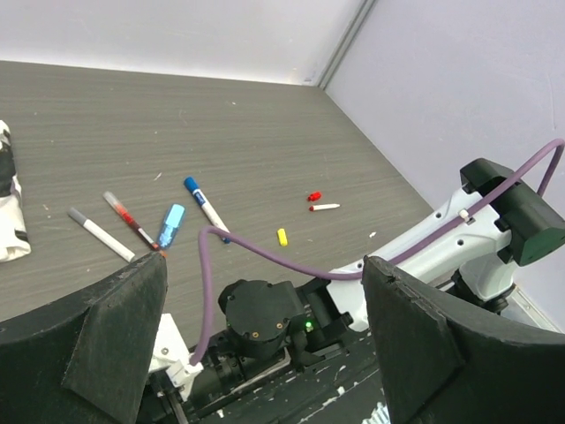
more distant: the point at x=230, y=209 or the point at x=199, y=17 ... The point at x=199, y=17
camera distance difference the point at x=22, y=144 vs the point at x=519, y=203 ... 219mm
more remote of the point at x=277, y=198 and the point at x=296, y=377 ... The point at x=277, y=198
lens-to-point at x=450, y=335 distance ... 77mm
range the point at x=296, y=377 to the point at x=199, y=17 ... 782mm
